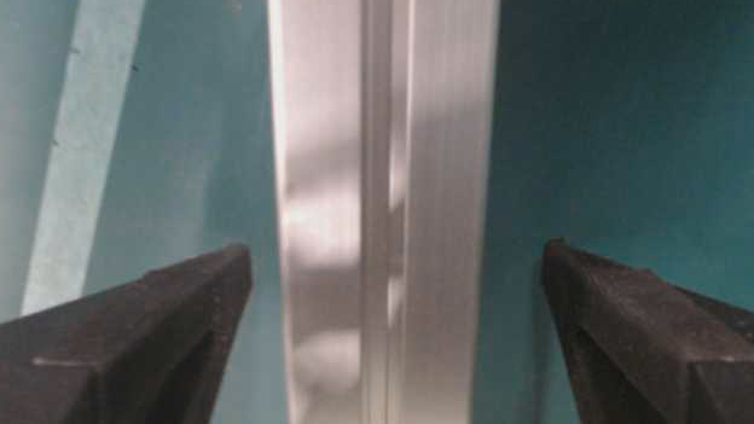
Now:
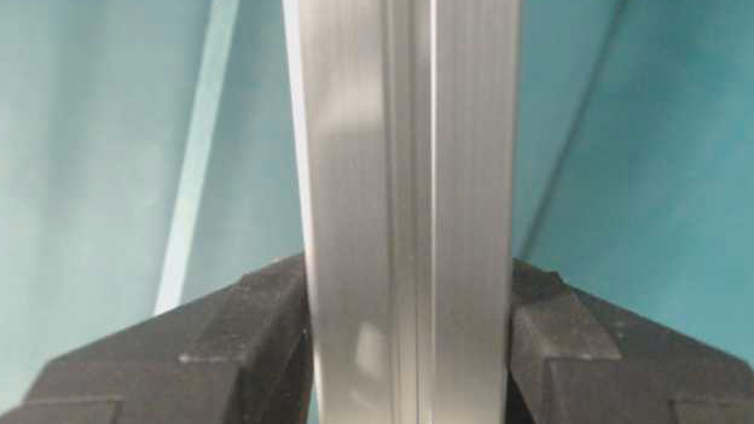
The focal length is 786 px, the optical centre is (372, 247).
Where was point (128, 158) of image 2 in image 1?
out of view
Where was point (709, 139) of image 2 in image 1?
out of view
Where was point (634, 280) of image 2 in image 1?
out of view
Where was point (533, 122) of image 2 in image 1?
out of view
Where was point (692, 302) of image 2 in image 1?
out of view
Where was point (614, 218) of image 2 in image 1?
out of view
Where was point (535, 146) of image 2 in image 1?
out of view
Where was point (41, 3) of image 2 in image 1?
out of view
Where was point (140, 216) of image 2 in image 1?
out of view
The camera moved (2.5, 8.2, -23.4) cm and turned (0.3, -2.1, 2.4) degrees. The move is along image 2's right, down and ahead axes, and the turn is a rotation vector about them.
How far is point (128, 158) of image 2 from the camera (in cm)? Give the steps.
In image 1: out of view, so can't triangulate
Depth by eye ≈ 41.8 cm
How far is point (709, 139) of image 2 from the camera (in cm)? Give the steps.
In image 1: out of view, so can't triangulate
Depth by eye ≈ 41.7 cm
